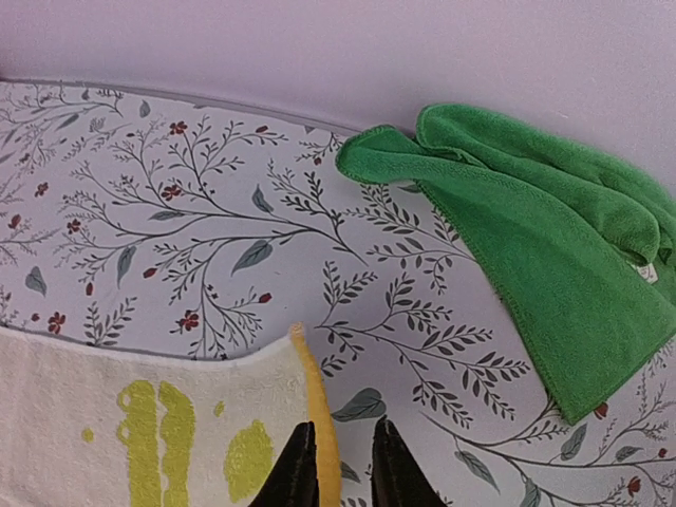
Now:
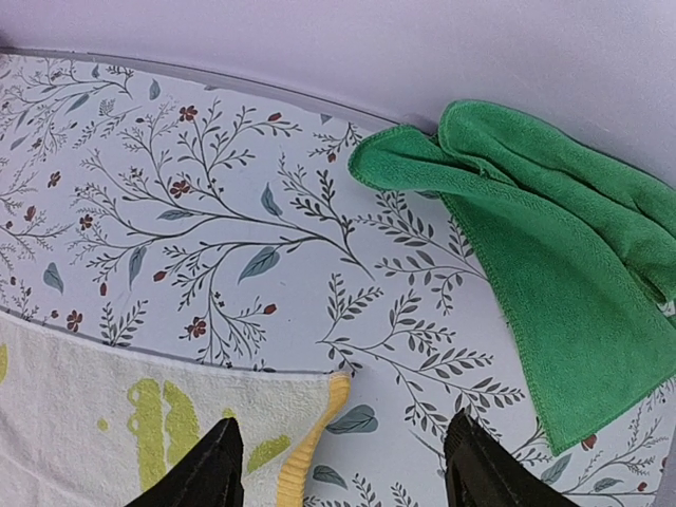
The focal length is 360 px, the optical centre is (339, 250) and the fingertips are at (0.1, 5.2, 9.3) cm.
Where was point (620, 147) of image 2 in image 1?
[581, 132]
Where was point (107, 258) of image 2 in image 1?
[94, 259]
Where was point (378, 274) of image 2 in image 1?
[371, 259]
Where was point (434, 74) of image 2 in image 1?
[408, 82]
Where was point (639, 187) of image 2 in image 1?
[603, 164]
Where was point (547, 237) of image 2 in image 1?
[526, 218]
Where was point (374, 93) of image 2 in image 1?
[352, 108]
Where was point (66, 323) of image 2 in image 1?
[47, 326]
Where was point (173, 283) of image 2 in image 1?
[164, 279]
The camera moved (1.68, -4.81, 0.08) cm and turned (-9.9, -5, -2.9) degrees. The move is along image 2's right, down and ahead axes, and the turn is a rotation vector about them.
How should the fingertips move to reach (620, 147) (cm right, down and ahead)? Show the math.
Match in image 1: (581, 132)
Lens distortion: significant, but it mostly cancels in the depth
Without the rotation = (581, 132) rotated by (9.9, 5, 2.9) degrees = (660, 62)
Parallax in y = 62 - 147 = -85 px
Pixels from centre = 62 - 250 = -188 px
Depth = (focal length * move down - pixels from centre * move ahead) / parallax = (360 * (-4.81) - (-188) * 0.08) / (-85) = (-1731.6 - (-15.04)) / (-85) = -1716.56 / (-85) = 20.2 cm
Right of the camera ~ 20.7 cm
Down from the camera ~ -7.6 cm
From the fingertips = (right, down, depth) - fingertips = (20.7, -7.6, 20.2) - (0.1, 5.2, 9.3) = (20.6, -12.8, 10.9) cm
Between the fingers? no
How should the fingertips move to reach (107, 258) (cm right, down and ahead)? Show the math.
Match in image 1: (94, 259)
Lens distortion: significant, but it mostly cancels in the depth
Without the rotation = (94, 259) rotated by (9.9, 5, 2.9) degrees = (136, 186)
Parallax in y = 186 - 258 = -72 px
Pixels from centre = 186 - 250 = -64 px
Depth = (focal length * move down - pixels from centre * move ahead) / parallax = (360 * (-4.81) - (-64) * 0.08) / (-72) = (-1731.6 - (-5.12)) / (-72) = -1726.48 / (-72) = 24.0 cm
Right of the camera ~ -18.1 cm
Down from the camera ~ 0.6 cm
From the fingertips = (right, down, depth) - fingertips = (-18.1, 0.6, 24.0) - (0.1, 5.2, 9.3) = (-18.2, -4.6, 14.7) cm
Between the fingers? no
